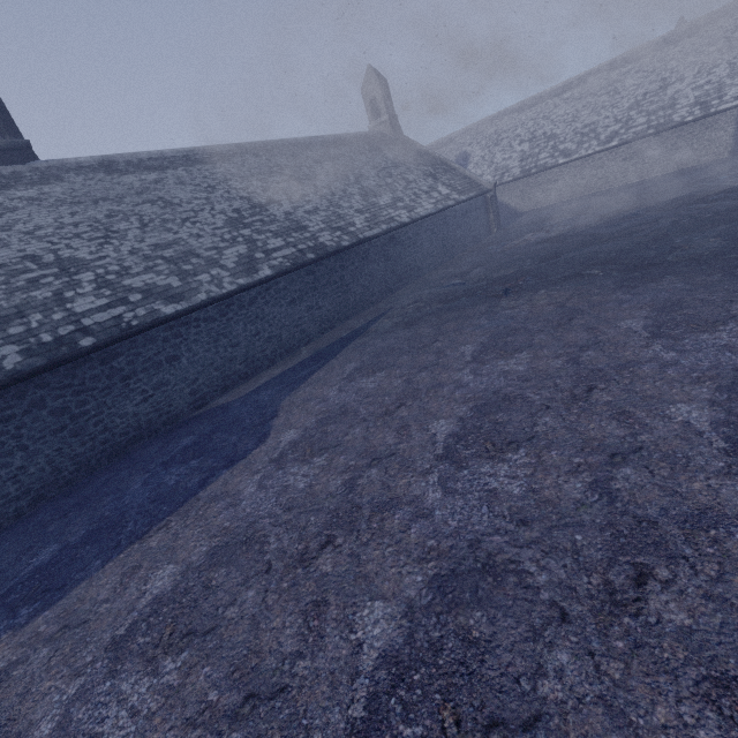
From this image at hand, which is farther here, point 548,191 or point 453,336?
point 548,191

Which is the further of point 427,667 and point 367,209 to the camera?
point 367,209

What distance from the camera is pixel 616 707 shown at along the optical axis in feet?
8.39

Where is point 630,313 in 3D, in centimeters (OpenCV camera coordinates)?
(567, -121, 801)

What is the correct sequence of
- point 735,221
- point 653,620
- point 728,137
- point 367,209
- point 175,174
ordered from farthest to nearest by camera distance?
point 728,137 > point 367,209 > point 175,174 > point 735,221 > point 653,620

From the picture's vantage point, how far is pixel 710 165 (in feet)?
76.0

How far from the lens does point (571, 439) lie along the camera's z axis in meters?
5.06

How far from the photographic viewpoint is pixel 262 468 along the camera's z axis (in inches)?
274

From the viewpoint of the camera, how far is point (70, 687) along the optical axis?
4031 mm

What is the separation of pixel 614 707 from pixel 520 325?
786 centimetres

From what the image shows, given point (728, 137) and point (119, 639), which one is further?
point (728, 137)

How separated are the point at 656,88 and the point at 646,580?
37.2 meters

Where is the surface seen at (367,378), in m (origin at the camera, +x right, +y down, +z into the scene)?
(-0.04, 0.25, 9.32)

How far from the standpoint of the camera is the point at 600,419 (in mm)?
5258

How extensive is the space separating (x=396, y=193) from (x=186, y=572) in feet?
66.9

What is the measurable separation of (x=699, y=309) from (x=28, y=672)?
11.9 metres

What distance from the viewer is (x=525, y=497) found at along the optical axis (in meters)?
4.42

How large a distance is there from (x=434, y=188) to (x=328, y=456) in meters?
21.0

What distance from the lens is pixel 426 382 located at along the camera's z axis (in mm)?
8086

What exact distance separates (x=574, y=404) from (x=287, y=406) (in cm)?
637

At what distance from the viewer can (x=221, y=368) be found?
38.7 ft

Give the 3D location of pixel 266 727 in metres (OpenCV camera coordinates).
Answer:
(-0.86, 3.02, 3.11)

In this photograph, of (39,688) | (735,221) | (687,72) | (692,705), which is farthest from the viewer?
(687,72)
